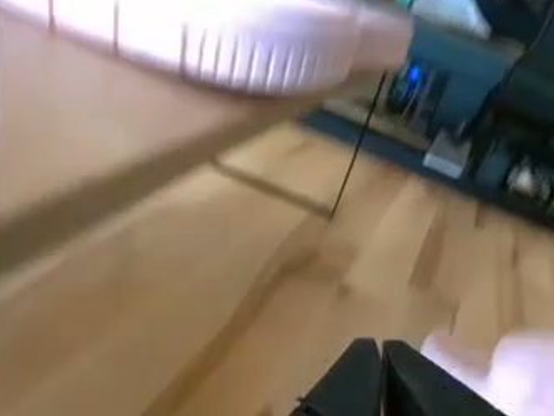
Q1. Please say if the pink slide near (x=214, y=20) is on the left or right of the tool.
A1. left

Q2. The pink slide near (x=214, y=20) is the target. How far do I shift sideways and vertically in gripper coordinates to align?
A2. left 4.6 cm / up 7.0 cm

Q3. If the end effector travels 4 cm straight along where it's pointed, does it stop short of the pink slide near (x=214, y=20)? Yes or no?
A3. yes

